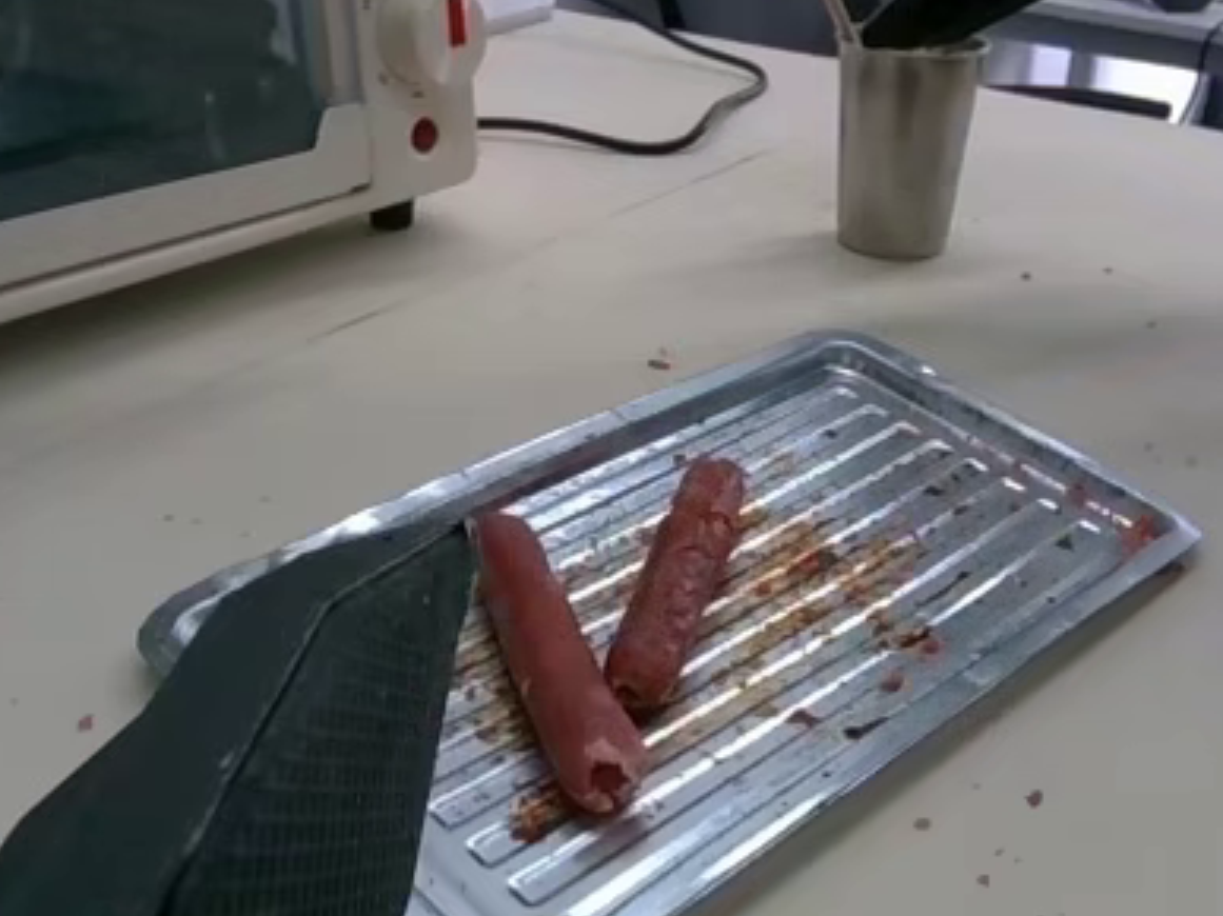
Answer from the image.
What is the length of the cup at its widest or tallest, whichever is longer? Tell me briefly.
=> About 8.6 cm, I think.
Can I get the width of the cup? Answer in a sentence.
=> I'd estimate 5.0 cm.
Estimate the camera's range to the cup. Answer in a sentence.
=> The camera is 48.5 cm from the cup.
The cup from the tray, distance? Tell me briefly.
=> Just about 24.8 cm.
